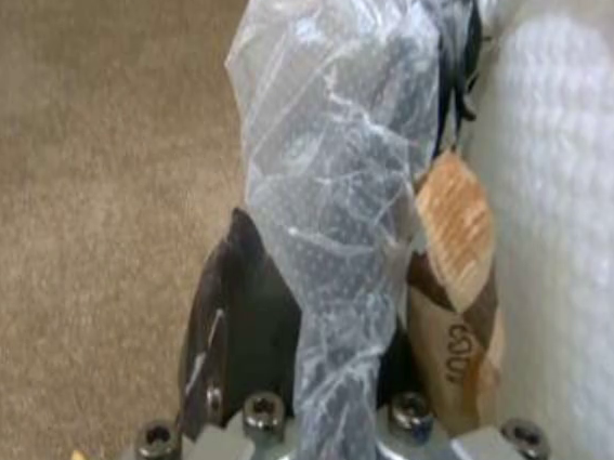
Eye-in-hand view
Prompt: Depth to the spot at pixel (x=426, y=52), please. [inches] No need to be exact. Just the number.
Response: 5

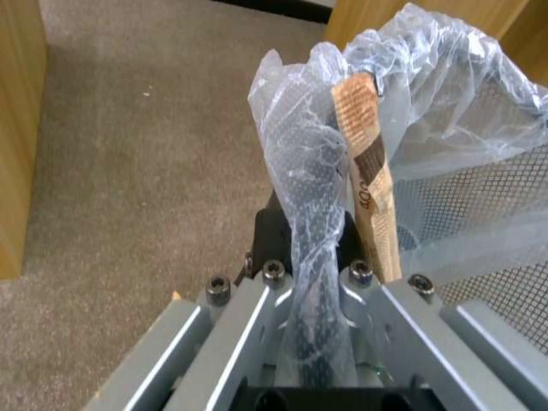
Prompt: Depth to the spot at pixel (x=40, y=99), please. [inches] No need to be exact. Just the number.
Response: 18

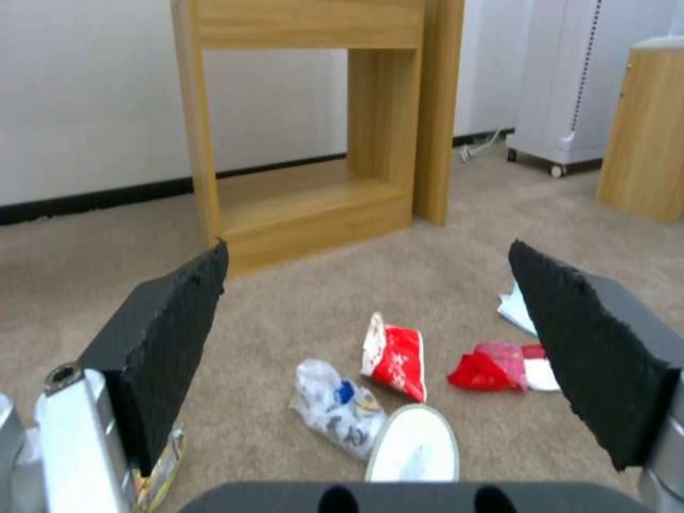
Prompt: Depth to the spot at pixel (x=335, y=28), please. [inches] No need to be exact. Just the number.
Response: 32

